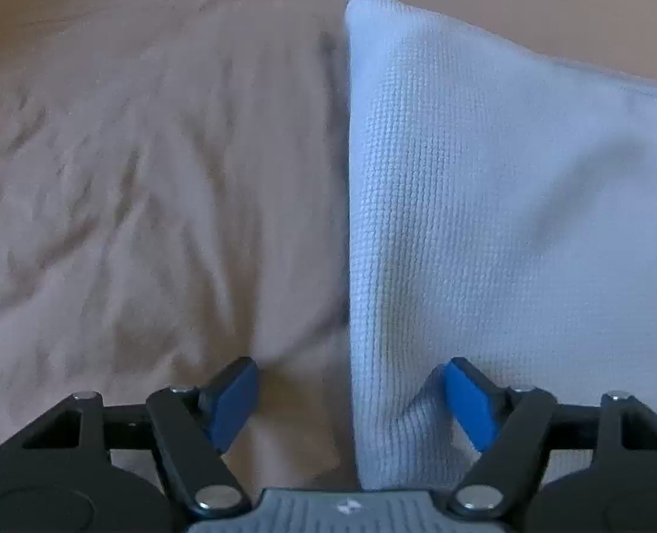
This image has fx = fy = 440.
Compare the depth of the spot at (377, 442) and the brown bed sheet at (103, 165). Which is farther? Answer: It's the brown bed sheet at (103, 165).
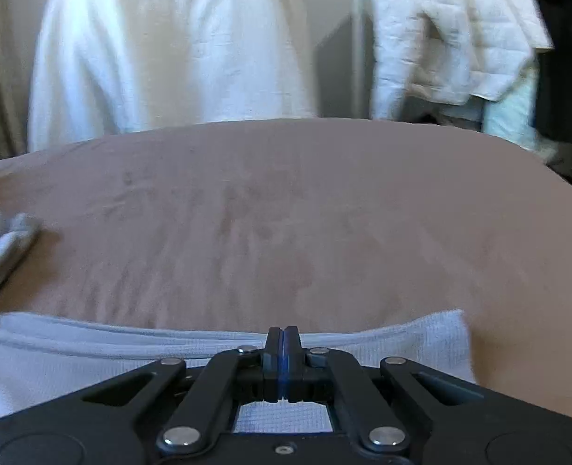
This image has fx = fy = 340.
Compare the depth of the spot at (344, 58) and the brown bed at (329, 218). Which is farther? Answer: It's the spot at (344, 58).
